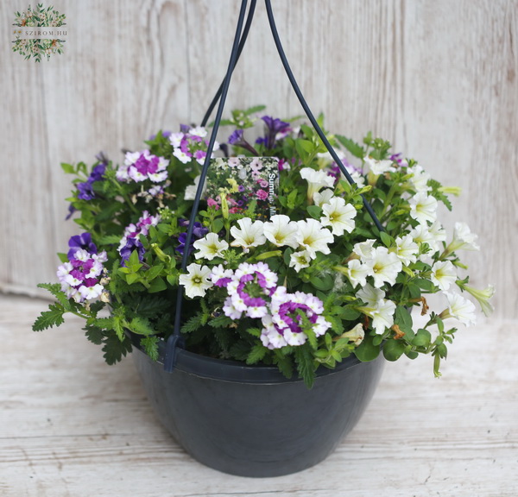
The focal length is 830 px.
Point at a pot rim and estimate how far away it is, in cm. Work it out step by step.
Position in the image: (233, 366)
Edges: (133, 345), (361, 362)
Apparent span = √((361 - 133)² + (362 - 345)²) = 229 px
Real span ≈ 21.5 cm
Depth = focal length · real span / apparent span = 830 · 21.5 / 229 = 77.9 cm
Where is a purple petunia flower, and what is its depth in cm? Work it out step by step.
Position in the image: (274, 131)
Edges: (263, 144), (281, 121)
Apparent span = √((281 - 263)² + (144 - 121)²) = 29 px
Real span ≈ 3.5 cm
Depth = focal length · real span / apparent span = 830 · 3.5 / 29 = 100.2 cm
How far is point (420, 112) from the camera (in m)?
1.066
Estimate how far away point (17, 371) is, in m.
1.053
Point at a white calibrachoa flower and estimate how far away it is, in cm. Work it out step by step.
Position in the image: (383, 267)
Edges: (381, 247), (386, 282)
Apparent span = √((386 - 381)² + (282 - 247)²) = 35 px
Real span ≈ 3.4 cm
Depth = focal length · real span / apparent span = 830 · 3.4 / 35 = 80.6 cm
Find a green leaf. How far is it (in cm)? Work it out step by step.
Position in the image: (305, 365)
Edges: (300, 345), (311, 387)
Apparent span = √((311 - 300)² + (387 - 345)²) = 43 px
Real span ≈ 4.0 cm
Depth = focal length · real span / apparent span = 830 · 4.0 / 43 = 77.2 cm
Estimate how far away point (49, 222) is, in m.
1.176
